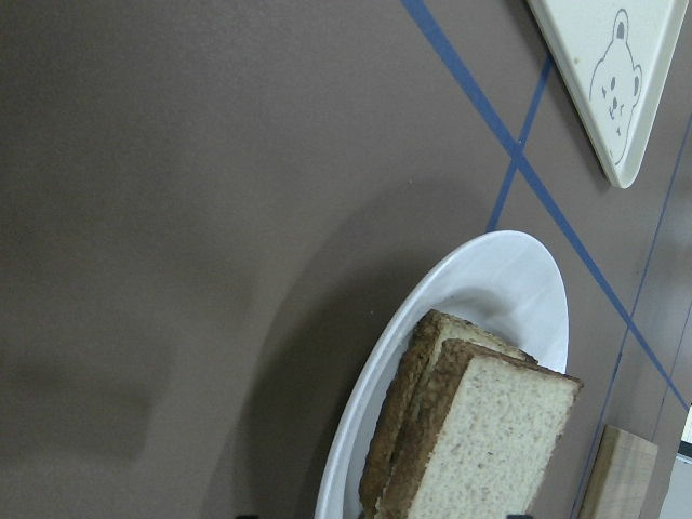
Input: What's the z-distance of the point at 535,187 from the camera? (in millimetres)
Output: 336 millimetres.
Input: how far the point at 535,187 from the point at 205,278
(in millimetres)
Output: 249 millimetres.
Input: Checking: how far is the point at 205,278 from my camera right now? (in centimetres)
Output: 16.5 centimetres.
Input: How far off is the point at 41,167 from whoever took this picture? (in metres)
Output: 0.125 metres.
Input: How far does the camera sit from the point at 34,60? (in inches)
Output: 4.7 inches.
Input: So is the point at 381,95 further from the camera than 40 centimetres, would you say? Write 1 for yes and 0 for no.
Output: 0
